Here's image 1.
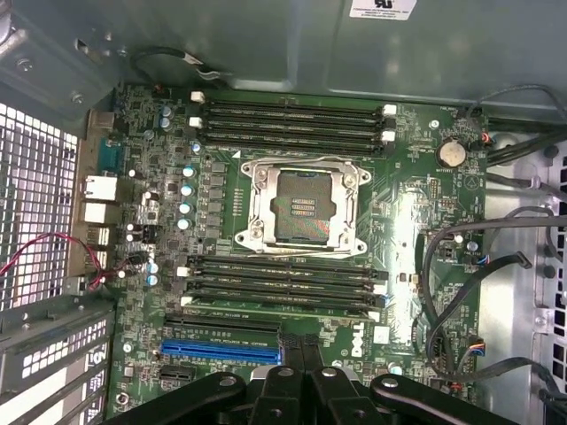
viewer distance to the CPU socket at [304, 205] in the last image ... 27.8 cm
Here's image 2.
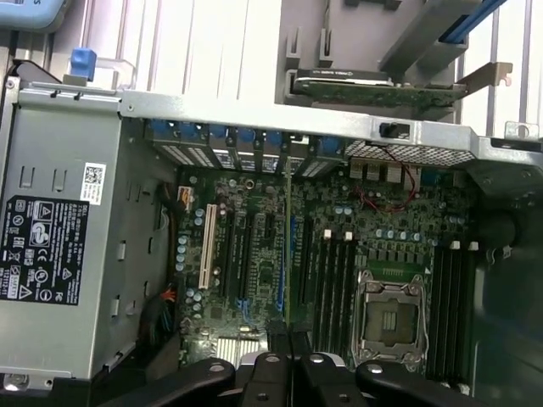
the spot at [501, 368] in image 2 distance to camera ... 31.4 cm
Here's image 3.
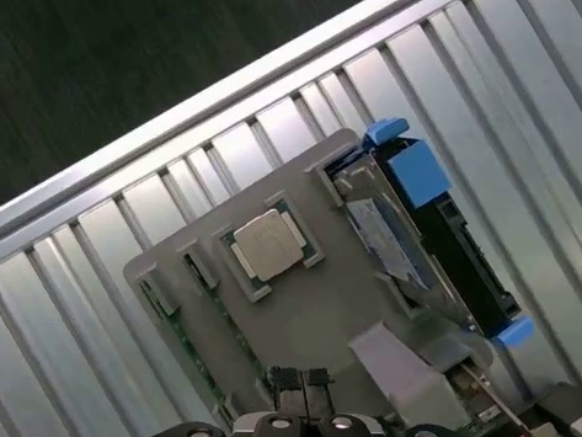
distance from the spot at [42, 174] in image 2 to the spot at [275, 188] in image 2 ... 21.2 cm
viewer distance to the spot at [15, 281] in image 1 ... 20.0 cm
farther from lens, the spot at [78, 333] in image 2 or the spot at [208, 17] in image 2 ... The spot at [208, 17] in image 2
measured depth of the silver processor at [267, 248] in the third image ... 35.6 cm
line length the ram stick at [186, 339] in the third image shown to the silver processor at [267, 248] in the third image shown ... 9.1 cm
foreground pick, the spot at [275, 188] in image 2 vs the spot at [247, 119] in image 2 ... The spot at [247, 119] in image 2
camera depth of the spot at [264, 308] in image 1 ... 26.1 cm
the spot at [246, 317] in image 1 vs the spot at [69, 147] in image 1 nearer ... The spot at [69, 147] in image 1
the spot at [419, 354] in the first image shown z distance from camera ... 27.3 cm
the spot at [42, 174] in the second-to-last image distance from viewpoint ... 20.6 cm
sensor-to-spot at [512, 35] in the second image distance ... 40.0 cm
